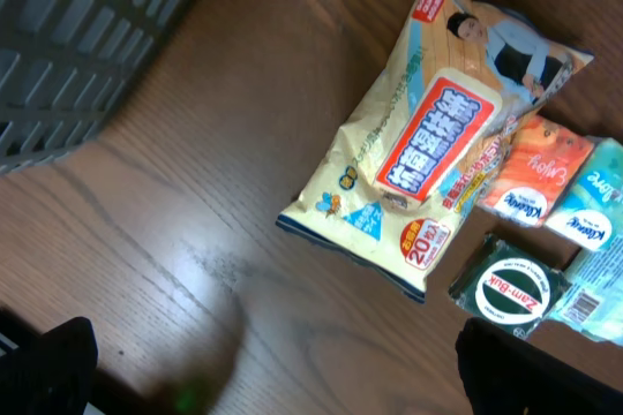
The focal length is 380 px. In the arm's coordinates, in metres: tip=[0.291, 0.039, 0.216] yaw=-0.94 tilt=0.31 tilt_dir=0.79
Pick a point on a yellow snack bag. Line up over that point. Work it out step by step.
Yellow snack bag: at (426, 151)
Where the gripper would land: (285, 215)
Gap right in the picture ≈ 0.100 m
Gap up in the picture ≈ 0.049 m
Picture right, in the arm's axes = (cos(yaw), sin(yaw)) = (cos(-0.94), sin(-0.94)) = (0.590, -0.808)
Picture up, in the arm's axes = (-sin(yaw), cos(yaw)) = (0.808, 0.590)
Move = gap right × picture right + gap up × picture up = 0.100 × (0.590, -0.808) + 0.049 × (0.808, 0.590) = (0.099, -0.052) m
Goal = tip + move = (0.291, 0.039) + (0.099, -0.052) = (0.390, -0.013) m
Distance to move = √(0.099² + (-0.052)²) = 0.112 m
Lined up before the move (within 0.02 m)? 0.112 ≥ 0.02, so no
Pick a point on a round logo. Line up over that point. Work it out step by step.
Round logo: at (511, 289)
Where the gripper would land: (285, 215)
Gap right in the picture ≈ 0.176 m
Gap up in the picture ≈ -0.057 m
Picture right, in the arm's axes = (cos(yaw), sin(yaw)) = (cos(-0.94), sin(-0.94)) = (0.590, -0.808)
Picture up, in the arm's axes = (-sin(yaw), cos(yaw)) = (0.808, 0.590)
Move = gap right × picture right + gap up × picture up = 0.176 × (0.590, -0.808) + (-0.057) × (0.808, 0.590) = (0.058, -0.176) m
Goal = tip + move = (0.291, 0.039) + (0.058, -0.176) = (0.349, -0.137) m
Distance to move = √(0.058² + (-0.176)²) = 0.185 m
Lined up before the move (within 0.02 m)? 0.185 ≥ 0.02, so no
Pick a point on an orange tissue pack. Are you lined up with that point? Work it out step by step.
Orange tissue pack: at (530, 173)
Where the gripper would land: (285, 215)
Gap right in the picture ≈ 0.176 m
Gap up in the picture ≈ 0.034 m
Picture right, in the arm's axes = (cos(yaw), sin(yaw)) = (cos(-0.94), sin(-0.94)) = (0.590, -0.808)
Picture up, in the arm's axes = (-sin(yaw), cos(yaw)) = (0.808, 0.590)
Move = gap right × picture right + gap up × picture up = 0.176 × (0.590, -0.808) + 0.034 × (0.808, 0.590) = (0.131, -0.122) m
Goal = tip + move = (0.291, 0.039) + (0.131, -0.122) = (0.422, -0.083) m
Distance to move = √(0.131² + (-0.122)²) = 0.179 m
Lined up (within 0.02 m)? 0.179 ≥ 0.02, so no
